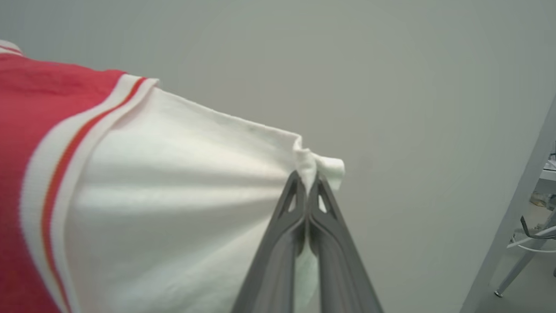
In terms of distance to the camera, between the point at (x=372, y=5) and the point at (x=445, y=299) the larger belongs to the point at (x=445, y=299).
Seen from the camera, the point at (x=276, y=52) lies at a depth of 38.8 centimeters.
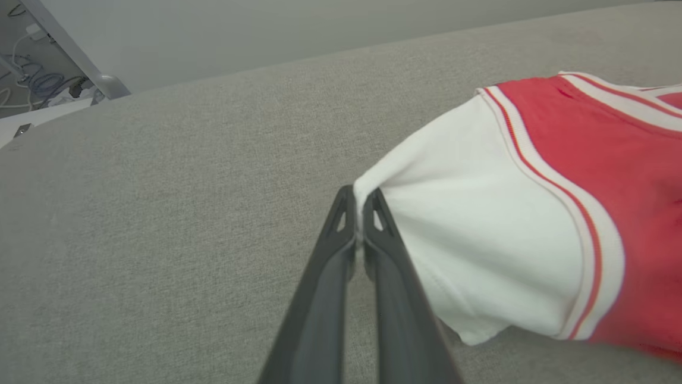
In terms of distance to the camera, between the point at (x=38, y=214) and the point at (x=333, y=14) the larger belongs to the point at (x=333, y=14).
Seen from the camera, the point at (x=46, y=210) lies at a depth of 25.4 centimeters.
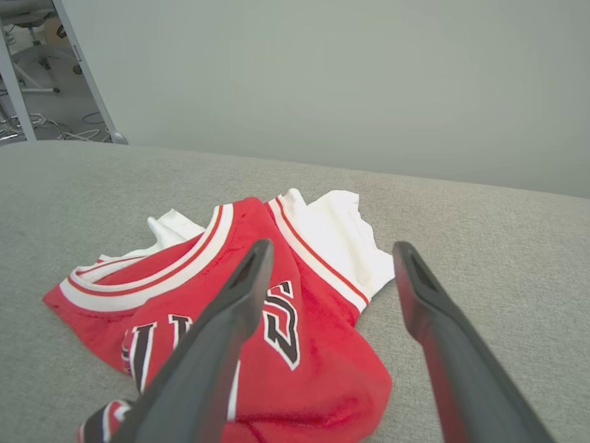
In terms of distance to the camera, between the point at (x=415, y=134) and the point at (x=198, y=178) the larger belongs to the point at (x=415, y=134).
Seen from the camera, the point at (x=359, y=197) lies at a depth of 36.7 centimeters.
